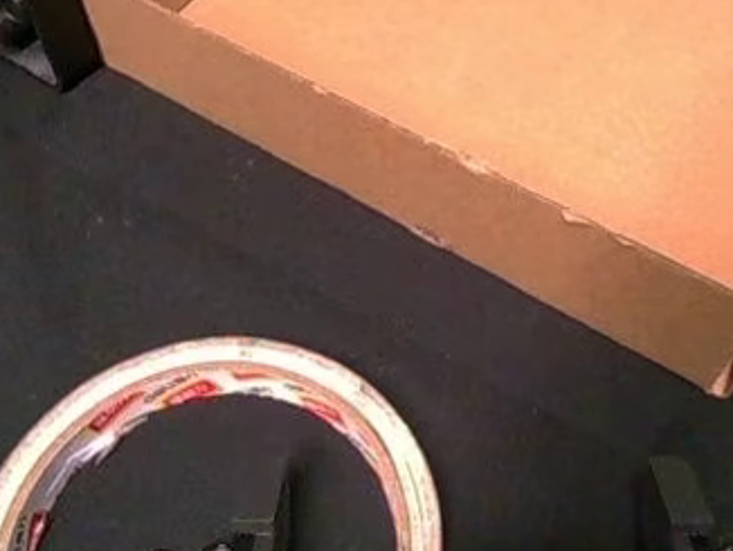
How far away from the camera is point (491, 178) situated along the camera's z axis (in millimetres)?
190

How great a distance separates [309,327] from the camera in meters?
0.21

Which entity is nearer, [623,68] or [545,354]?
[545,354]

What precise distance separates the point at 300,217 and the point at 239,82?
0.04 meters

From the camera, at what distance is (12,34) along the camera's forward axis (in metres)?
0.26

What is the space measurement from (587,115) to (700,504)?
121mm

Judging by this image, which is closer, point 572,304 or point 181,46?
point 572,304

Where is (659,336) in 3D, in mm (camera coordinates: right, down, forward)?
(66, 14, 195)

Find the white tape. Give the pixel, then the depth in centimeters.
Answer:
(196, 367), 20.4 centimeters

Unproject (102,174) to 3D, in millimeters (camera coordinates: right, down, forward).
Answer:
(-71, -28, 244)

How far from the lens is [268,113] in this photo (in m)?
0.23

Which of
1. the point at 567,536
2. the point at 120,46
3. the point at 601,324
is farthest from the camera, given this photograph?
the point at 120,46

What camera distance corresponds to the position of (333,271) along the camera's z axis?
223 millimetres

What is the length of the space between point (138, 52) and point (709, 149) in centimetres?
16.1

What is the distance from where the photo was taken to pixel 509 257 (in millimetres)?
209

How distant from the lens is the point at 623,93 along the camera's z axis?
251 millimetres

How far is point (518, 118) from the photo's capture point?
0.810 ft

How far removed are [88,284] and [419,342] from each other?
0.273 ft
